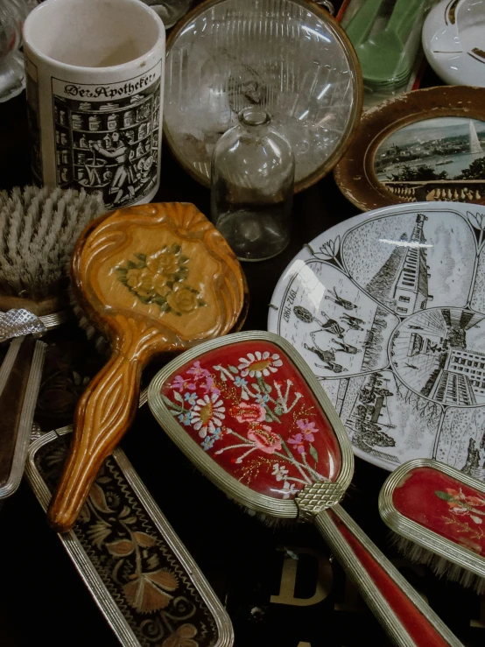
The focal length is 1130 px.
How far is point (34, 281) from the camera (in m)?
0.68
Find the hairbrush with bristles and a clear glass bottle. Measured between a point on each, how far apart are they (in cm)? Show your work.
Hairbrush with bristles: at (141, 320), depth ≈ 66.3 cm
Clear glass bottle: at (253, 186), depth ≈ 77.4 cm
Offset across the image ≈ 11.4 cm
Depth offset = 77.4 - 66.3 = 11.1 cm
Total distance = √(offset across the image² + depth offset²) = √(11.4² + 11.1²) = 15.9 cm
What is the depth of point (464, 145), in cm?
83.9
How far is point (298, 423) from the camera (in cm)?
61.9
